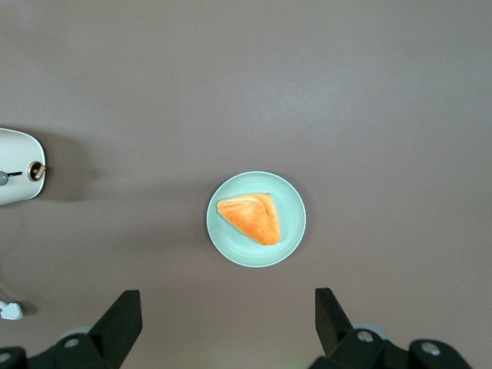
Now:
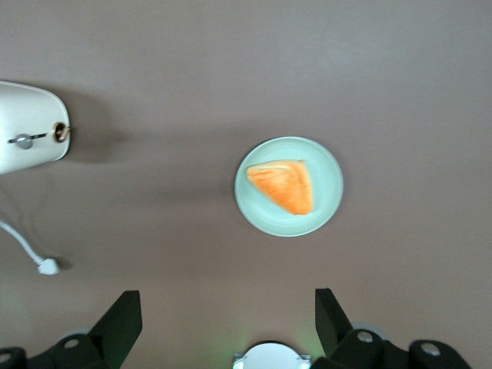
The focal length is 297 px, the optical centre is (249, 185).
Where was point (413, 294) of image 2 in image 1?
[383, 321]
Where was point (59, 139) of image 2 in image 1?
[35, 177]
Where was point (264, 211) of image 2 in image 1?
[234, 243]
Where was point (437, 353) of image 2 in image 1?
on the gripper
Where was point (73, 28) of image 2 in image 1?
[56, 77]
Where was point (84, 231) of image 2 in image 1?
[53, 271]
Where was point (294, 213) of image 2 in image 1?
[263, 243]
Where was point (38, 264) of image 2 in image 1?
[1, 309]
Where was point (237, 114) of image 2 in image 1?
[207, 153]
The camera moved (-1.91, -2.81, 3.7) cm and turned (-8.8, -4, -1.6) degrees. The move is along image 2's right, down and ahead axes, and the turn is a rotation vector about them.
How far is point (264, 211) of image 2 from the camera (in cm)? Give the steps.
In image 1: (234, 243)
Lens distortion: small
Corrected for the turn = (234, 243) rotated by (8.8, 4, 1.6) degrees = (254, 196)
Disparity in y = 196 - 211 = -15 px
Pixels from centre = 196 - 185 = 11 px
Depth = (focal length · move down - pixels from centre · move ahead) / disparity = (297 · (-2.81) - 11 · 3.7) / (-15) = (-834.57 - 40.7) / (-15) = -875.27 / (-15) = 58.4 cm
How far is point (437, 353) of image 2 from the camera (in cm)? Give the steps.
In image 1: it moves with the camera, so can't triangulate
Estimated depth ≈ 8.6 cm
